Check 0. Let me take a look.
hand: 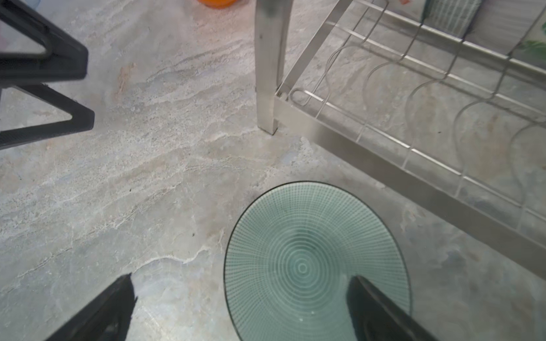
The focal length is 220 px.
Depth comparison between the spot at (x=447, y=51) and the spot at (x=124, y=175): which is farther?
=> spot at (x=447, y=51)
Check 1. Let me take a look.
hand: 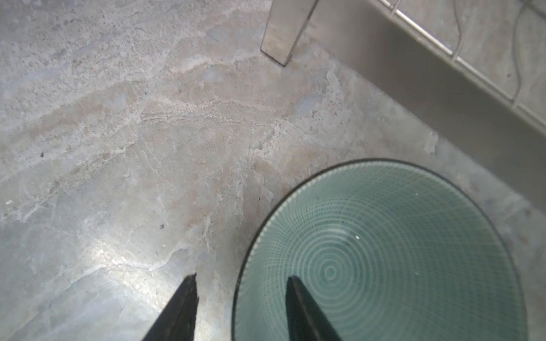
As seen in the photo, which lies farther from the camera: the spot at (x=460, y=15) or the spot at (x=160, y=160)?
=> spot at (x=460, y=15)
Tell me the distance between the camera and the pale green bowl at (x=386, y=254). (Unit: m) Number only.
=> 0.136
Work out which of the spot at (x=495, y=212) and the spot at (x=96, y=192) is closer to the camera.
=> spot at (x=96, y=192)
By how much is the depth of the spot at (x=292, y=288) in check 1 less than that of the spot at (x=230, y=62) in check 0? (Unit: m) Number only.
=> 0.178
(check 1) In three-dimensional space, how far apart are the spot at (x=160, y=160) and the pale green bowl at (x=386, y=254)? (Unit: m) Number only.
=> 0.142
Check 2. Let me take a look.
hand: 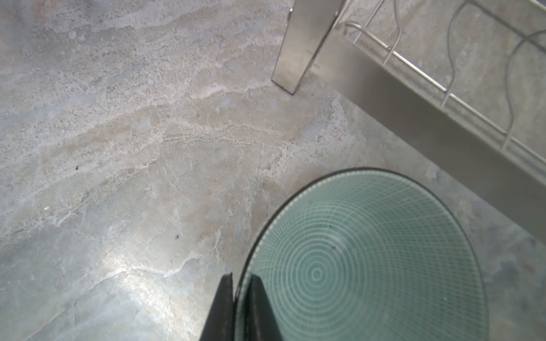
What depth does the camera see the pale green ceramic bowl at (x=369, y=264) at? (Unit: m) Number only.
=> 0.128
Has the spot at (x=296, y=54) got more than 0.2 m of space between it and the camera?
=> No
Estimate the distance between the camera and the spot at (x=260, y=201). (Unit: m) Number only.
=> 0.153
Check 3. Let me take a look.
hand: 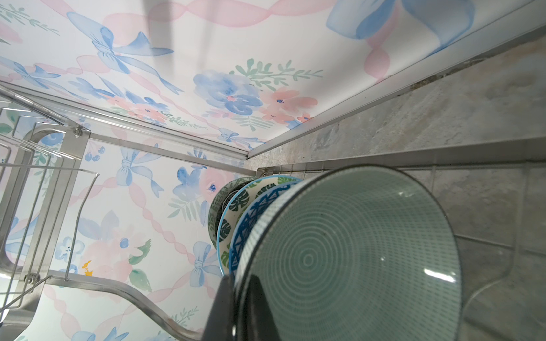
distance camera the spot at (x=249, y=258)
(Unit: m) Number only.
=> 0.081
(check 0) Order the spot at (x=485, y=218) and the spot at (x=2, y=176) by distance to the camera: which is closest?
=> spot at (x=485, y=218)
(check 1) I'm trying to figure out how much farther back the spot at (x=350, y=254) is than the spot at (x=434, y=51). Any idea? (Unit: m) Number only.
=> 0.058
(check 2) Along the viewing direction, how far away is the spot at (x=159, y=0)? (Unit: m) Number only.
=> 0.156
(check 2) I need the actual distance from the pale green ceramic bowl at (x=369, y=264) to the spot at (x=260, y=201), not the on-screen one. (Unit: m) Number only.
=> 0.070
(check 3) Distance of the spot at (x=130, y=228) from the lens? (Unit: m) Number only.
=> 0.672
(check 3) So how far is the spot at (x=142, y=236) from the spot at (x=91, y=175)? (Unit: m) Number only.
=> 0.247
